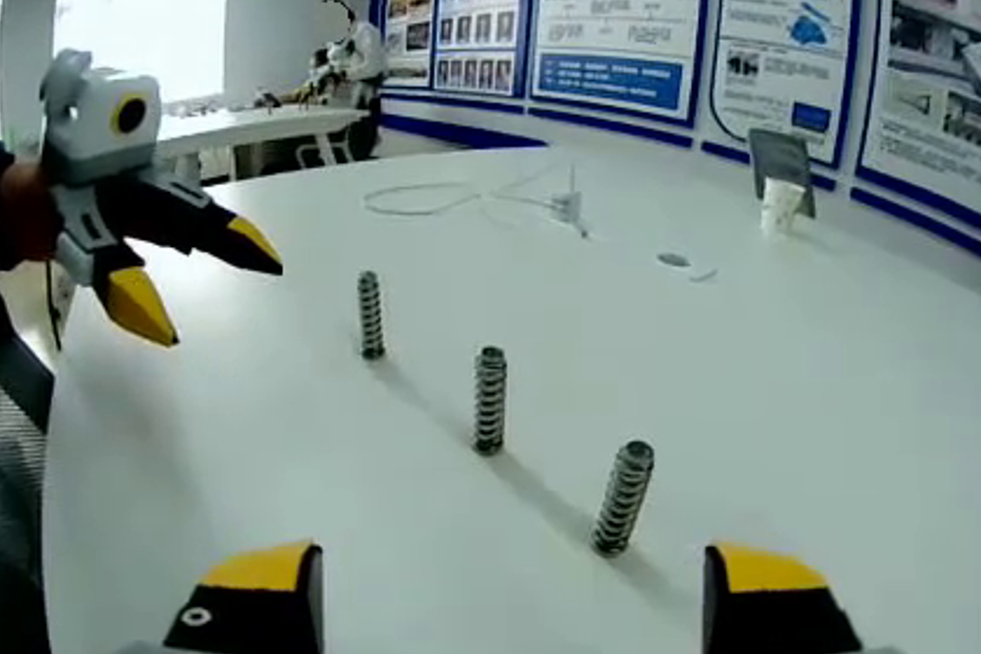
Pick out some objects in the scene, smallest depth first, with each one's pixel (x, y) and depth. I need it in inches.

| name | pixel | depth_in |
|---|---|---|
| metal spring | [631, 470] | 6.8 |
| metal spring | [491, 363] | 8.8 |
| metal spring | [367, 286] | 11.8 |
| white table | [181, 136] | 67.2 |

